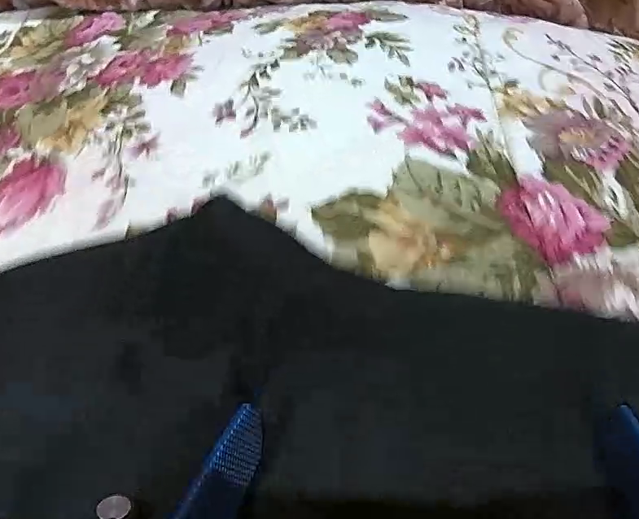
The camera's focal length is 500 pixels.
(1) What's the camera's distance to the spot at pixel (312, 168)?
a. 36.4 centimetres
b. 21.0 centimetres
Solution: b
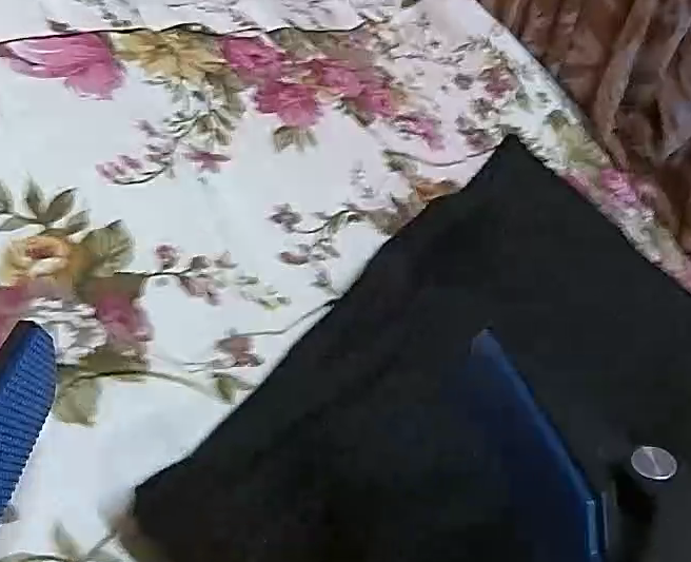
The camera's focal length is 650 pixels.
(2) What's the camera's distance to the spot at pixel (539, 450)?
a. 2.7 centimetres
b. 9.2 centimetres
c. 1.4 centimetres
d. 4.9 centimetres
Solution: b
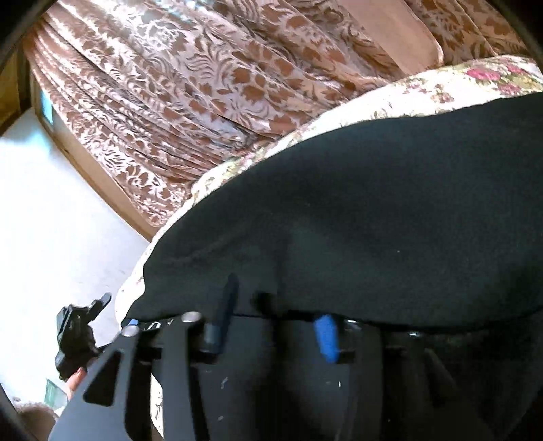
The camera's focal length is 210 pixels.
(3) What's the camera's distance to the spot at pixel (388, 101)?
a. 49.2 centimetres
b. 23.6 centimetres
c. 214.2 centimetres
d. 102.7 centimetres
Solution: b
